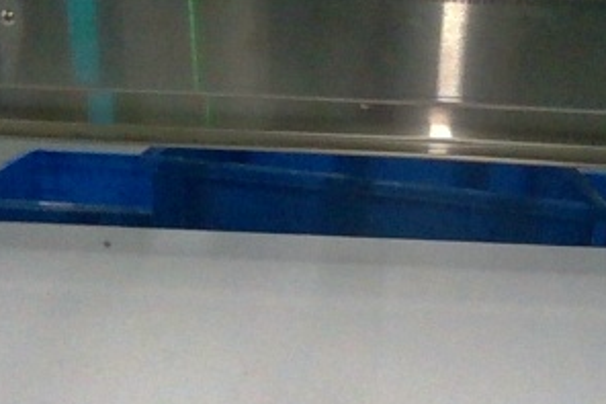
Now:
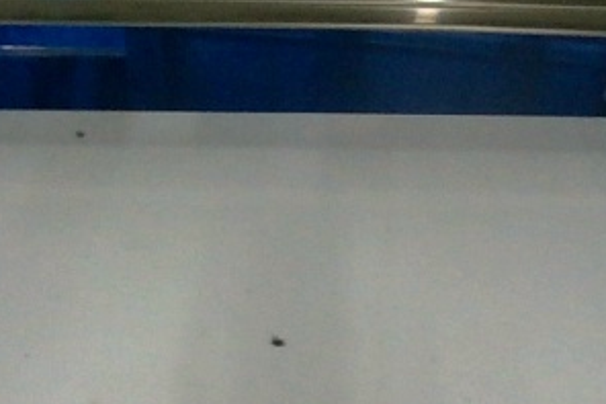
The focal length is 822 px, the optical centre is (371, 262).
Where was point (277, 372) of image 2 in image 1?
out of view
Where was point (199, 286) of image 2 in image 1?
[204, 366]
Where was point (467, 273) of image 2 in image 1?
[447, 365]
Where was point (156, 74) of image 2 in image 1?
[177, 215]
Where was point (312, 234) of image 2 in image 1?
[309, 329]
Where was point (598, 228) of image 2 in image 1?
[568, 333]
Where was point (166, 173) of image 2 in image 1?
[182, 277]
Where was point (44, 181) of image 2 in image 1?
[72, 279]
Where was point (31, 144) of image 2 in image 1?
[64, 250]
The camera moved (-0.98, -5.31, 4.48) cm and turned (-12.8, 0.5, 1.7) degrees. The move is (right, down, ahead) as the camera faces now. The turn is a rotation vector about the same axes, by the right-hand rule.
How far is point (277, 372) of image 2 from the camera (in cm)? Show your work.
Same point in image 1: out of view, so can't triangulate
Depth: about 36.9 cm
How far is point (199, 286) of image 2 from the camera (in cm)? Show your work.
Same point in image 1: (204, 366)
Lens distortion: small
Without the rotation = (204, 366) rotated by (12.8, -0.5, -1.7) degrees = (198, 187)
Shift in y = 187 - 286 = -99 px
Pixels from centre = 187 - 262 = -75 px
Depth = (focal length * move down - pixels from centre * move ahead) / shift = (822 * (-5.31) - (-75) * 4.48) / (-99) = (-4364.82 - (-336)) / (-99) = -4028.82 / (-99) = 40.7 cm
